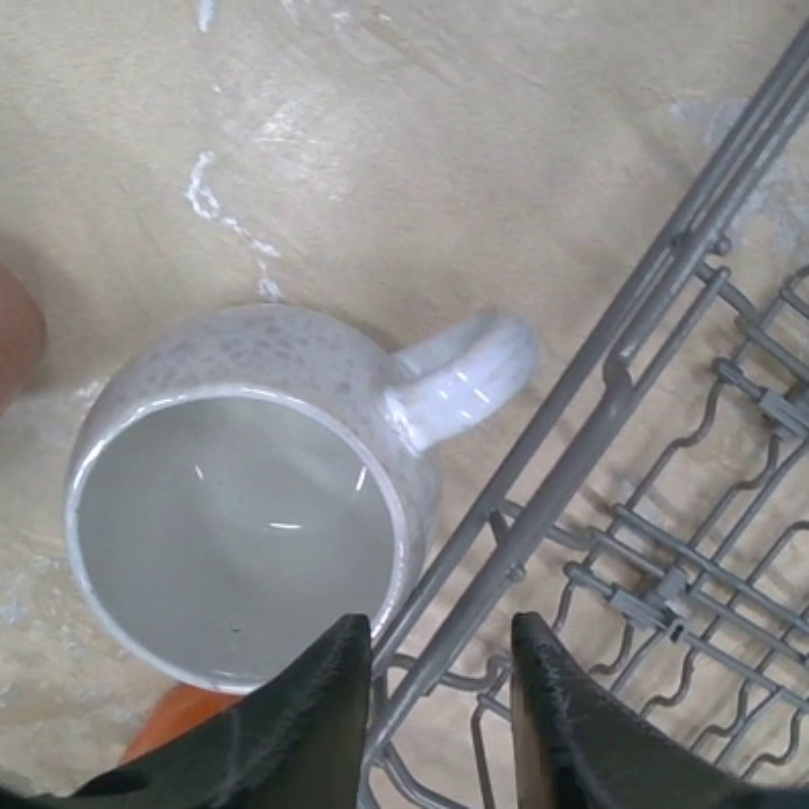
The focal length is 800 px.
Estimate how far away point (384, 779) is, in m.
0.31
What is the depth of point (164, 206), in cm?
23.2
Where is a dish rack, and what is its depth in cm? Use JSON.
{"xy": [683, 265], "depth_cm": 17.2}
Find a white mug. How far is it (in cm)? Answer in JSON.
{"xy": [241, 498], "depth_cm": 26.4}
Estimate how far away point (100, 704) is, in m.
0.29
